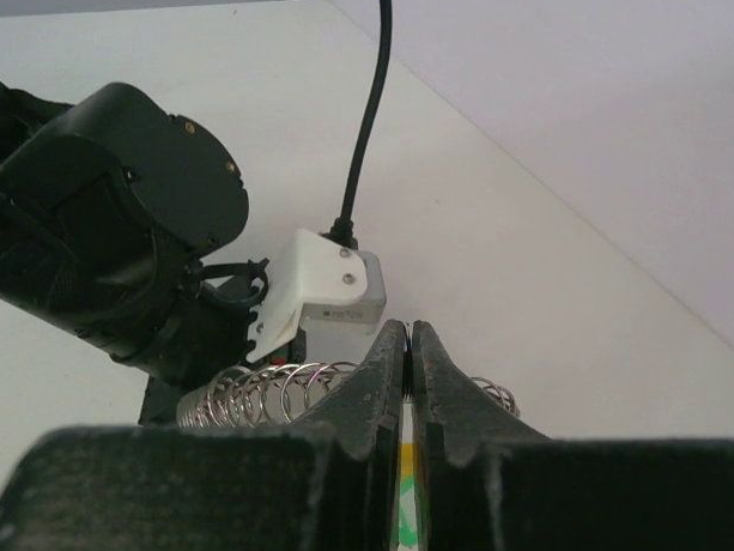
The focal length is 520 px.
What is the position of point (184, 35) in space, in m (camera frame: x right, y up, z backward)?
(-0.232, 0.309, -0.679)

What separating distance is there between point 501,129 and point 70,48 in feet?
1.740

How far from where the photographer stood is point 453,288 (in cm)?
52.3

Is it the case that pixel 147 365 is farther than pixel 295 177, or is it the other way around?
pixel 295 177

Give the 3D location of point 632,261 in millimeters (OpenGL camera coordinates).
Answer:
(341, 18, -629)

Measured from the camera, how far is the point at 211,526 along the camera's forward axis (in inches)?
1.22

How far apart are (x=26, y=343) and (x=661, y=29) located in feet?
2.099

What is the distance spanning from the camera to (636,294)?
1.944 feet

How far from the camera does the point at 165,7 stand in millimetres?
710

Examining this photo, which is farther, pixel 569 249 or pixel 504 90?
pixel 504 90

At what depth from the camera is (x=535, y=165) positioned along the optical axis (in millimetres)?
687

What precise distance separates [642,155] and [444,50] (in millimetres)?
314

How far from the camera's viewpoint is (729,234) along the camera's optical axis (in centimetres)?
53.5

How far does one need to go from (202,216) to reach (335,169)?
0.400m

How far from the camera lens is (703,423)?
492 mm

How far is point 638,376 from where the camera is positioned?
0.511 meters

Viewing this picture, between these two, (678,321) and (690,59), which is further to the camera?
(678,321)

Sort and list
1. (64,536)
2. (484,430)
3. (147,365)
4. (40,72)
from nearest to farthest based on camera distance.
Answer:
(64,536), (484,430), (147,365), (40,72)

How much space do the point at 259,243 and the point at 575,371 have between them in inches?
13.03

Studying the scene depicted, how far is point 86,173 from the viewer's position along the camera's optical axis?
18.7 centimetres

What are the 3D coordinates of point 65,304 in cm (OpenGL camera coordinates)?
(-12.8, -1.2, -23.2)

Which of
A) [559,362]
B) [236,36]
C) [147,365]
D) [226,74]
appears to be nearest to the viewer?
[147,365]

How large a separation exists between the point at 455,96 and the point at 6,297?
2.115ft
